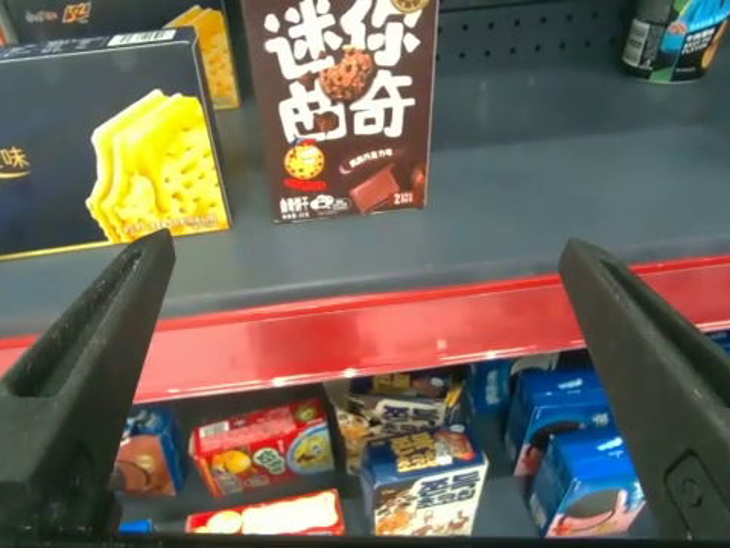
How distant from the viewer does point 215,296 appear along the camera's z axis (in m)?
0.24

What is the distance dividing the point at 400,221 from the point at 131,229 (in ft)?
0.50

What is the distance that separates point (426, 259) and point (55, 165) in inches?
7.70

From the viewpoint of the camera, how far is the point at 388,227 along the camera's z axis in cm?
28.2

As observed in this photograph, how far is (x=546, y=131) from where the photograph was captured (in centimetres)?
37.4

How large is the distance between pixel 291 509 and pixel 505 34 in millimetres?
494

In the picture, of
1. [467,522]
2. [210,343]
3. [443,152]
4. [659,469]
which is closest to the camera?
[659,469]

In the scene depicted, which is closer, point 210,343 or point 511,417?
point 210,343

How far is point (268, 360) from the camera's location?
0.814ft

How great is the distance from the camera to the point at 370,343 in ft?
0.83

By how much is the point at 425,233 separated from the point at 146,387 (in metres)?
0.17

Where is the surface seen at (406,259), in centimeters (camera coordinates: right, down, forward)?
(2.1, -0.7, 26.0)

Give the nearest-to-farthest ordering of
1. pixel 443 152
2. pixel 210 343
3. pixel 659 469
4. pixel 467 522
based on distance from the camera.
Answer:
pixel 659 469
pixel 210 343
pixel 443 152
pixel 467 522

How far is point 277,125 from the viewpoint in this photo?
0.25 meters

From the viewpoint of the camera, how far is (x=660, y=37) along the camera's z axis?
1.374ft

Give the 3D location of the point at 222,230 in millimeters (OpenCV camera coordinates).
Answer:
(-82, -25, 282)

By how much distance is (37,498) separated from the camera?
0.06m

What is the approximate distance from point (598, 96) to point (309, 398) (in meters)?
0.42

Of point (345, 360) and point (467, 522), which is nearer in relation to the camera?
point (345, 360)

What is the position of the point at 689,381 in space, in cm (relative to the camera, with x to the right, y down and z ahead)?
(5.3, 1.8, 8.5)

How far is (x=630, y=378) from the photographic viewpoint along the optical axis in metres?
0.10

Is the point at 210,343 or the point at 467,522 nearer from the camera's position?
the point at 210,343

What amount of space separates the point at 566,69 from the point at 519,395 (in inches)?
13.30
